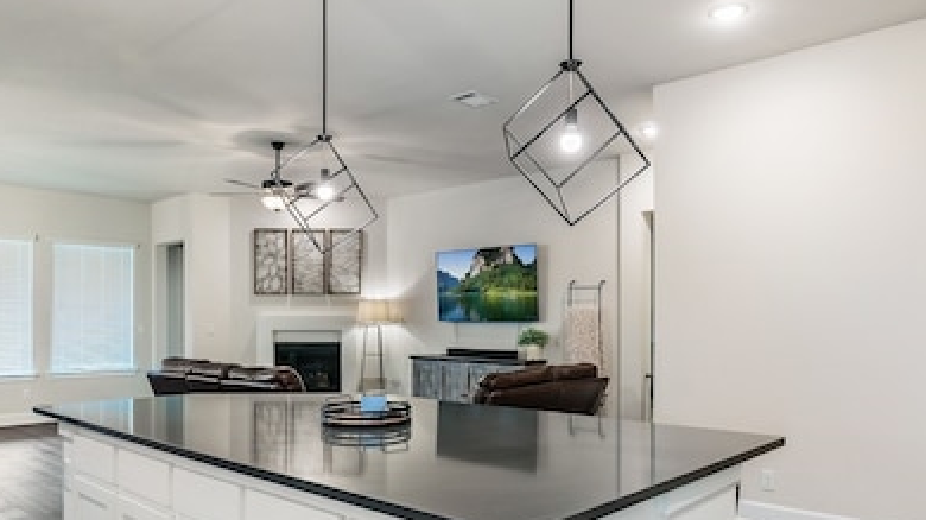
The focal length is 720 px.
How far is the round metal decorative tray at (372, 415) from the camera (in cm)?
254.9
